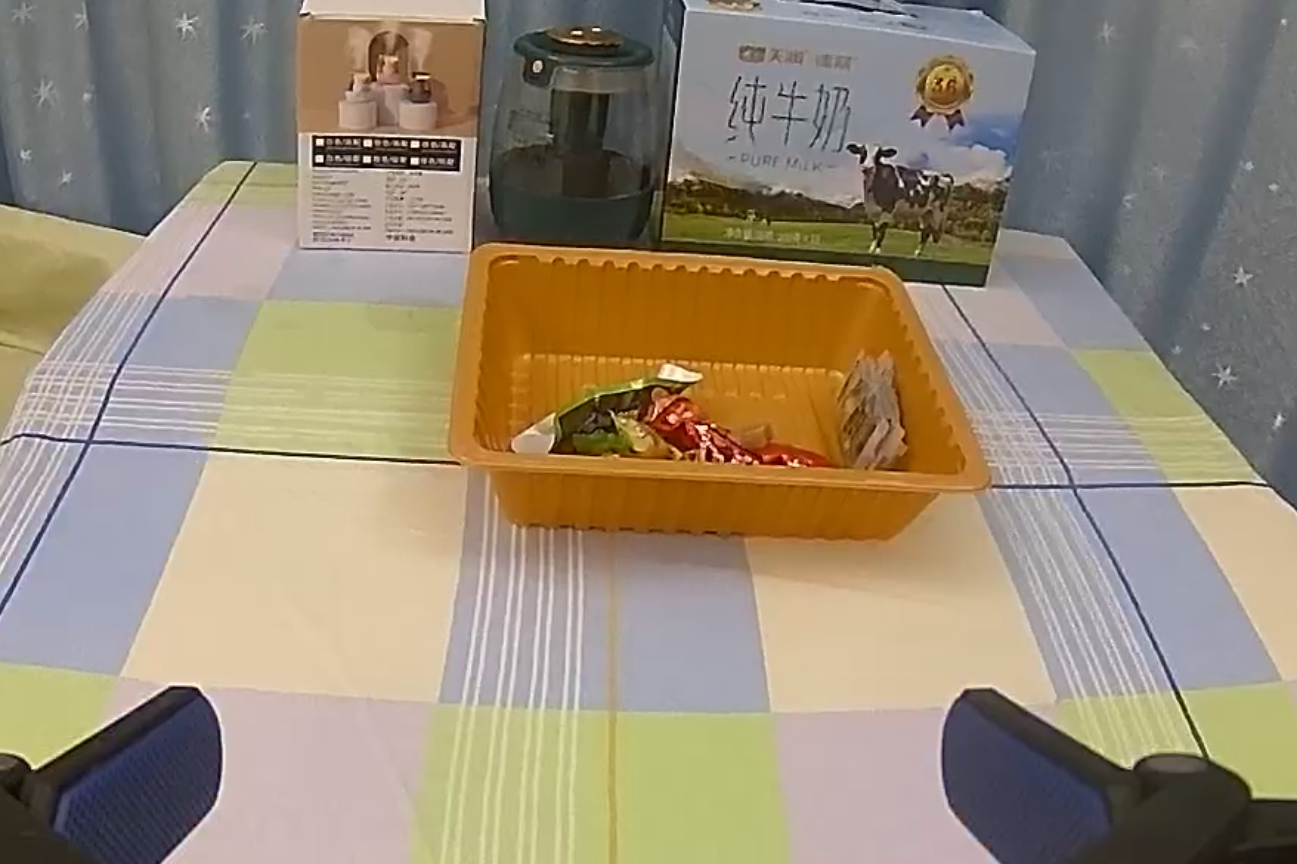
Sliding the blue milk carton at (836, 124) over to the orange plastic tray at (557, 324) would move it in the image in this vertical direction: down.
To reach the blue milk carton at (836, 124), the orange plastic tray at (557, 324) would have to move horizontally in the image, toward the right.
